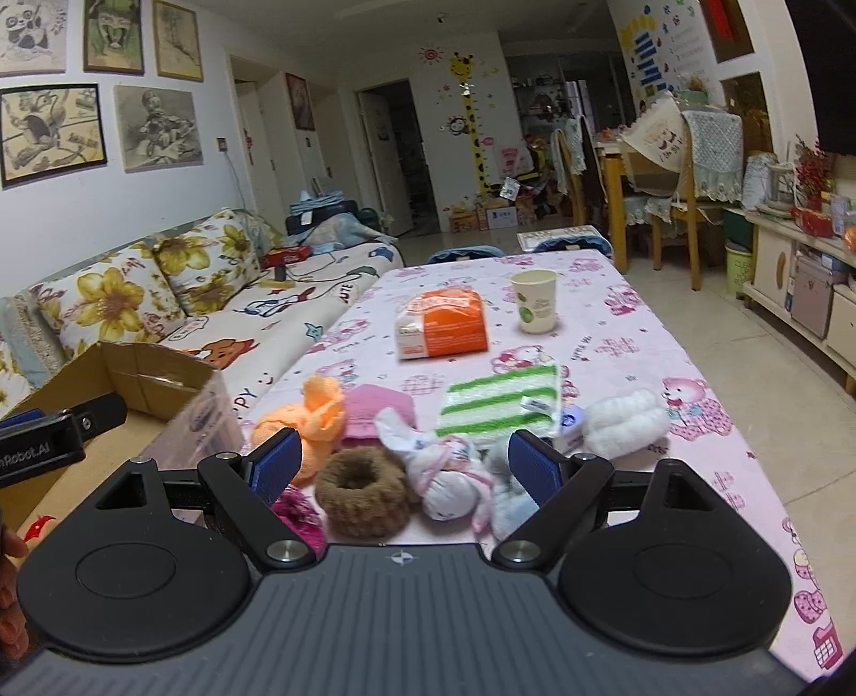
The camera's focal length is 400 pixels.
Q: Do you know how wide the orange tissue pack is? Reply in plain English.
A: About 0.11 m.
Q: The paper cup located at 533,286 is how far from the knit hat located at 364,402? Reply in plain English.
A: I'd say 0.27 m.
Q: Who is nearer to the camera, the cardboard box located at 165,385 or the orange tissue pack? Reply in plain English.
A: The closer one is the cardboard box.
Q: Identify whichever of the paper cup and the knit hat located at 364,402 lies farther from the camera. Reply in plain English.
A: I think the paper cup.
